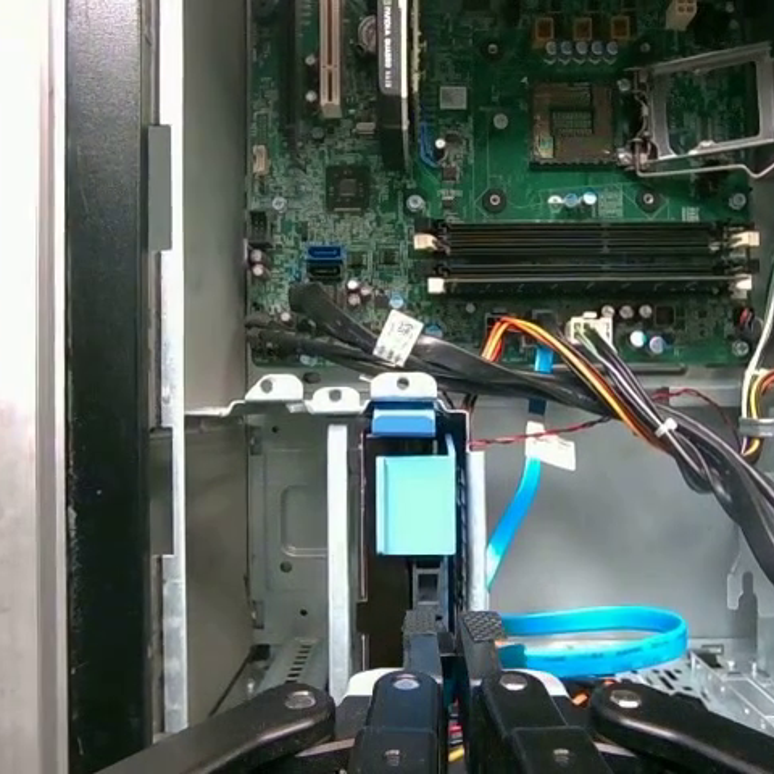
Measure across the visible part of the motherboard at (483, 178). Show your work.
True span ≈ 24.0 cm
Opposite edges: (251, 174), (748, 184)
Span in the image = sqrt((748 - 251)^2 + (184 - 174)^2) = 497 px
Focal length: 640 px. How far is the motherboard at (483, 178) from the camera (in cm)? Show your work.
Distance = focal length * true span / span in the image = 640 * 24.0 / 497 = 30.9 cm
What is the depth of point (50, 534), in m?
0.328
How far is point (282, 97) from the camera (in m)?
0.310
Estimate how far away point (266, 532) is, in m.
0.321
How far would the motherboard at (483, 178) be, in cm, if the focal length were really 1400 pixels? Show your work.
Distance = focal length * true span / span in the image = 1400 * 24.0 / 497 = 67.6 cm
